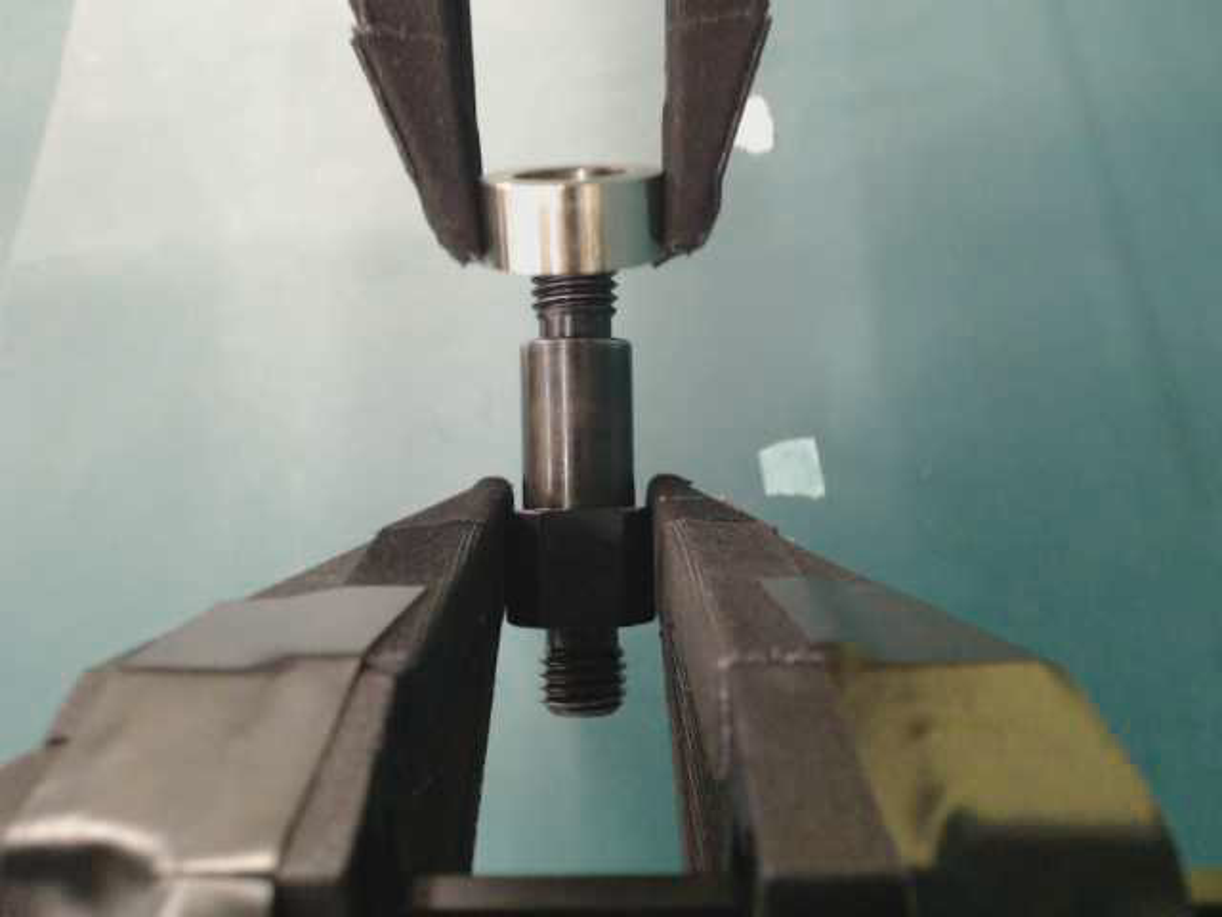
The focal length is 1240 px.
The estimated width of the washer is 0.013 metres.
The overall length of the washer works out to 0.020 metres.
